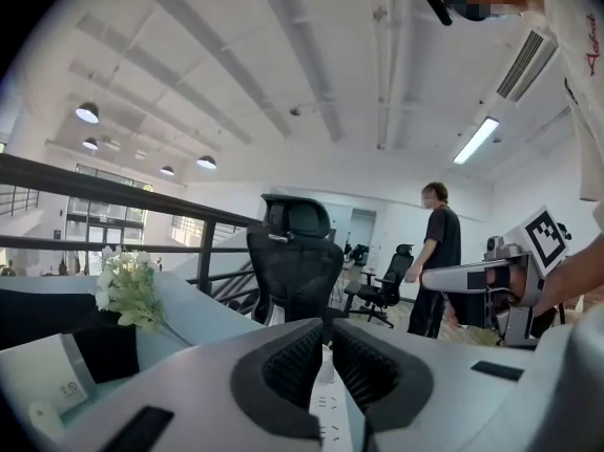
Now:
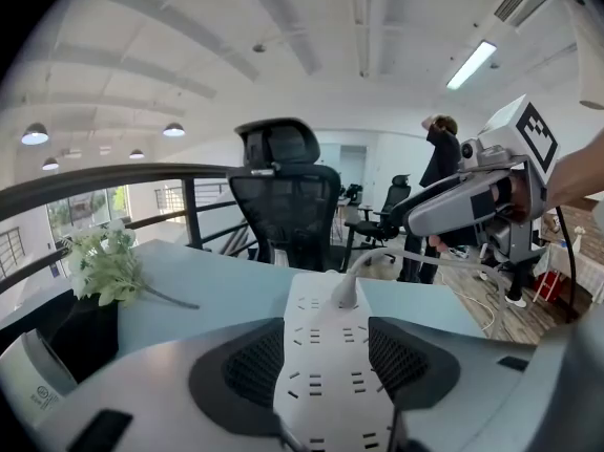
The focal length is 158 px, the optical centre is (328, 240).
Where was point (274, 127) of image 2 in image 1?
[295, 204]
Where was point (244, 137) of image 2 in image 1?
[268, 204]
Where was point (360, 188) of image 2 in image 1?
[367, 249]
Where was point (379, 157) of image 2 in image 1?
[387, 223]
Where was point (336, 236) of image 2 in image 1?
[336, 296]
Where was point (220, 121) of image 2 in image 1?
[249, 167]
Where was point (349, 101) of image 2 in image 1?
[365, 170]
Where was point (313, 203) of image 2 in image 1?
[317, 272]
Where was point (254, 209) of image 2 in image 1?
[264, 263]
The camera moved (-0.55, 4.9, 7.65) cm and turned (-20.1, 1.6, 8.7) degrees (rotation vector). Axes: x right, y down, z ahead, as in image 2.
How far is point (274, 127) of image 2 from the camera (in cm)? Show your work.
Same point in image 1: (295, 204)
Lens distortion: too large to triangulate
Depth by eye: about 43.2 cm
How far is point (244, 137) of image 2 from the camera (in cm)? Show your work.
Same point in image 1: (268, 204)
Lens distortion: too large to triangulate
Depth by eye: about 48.9 cm
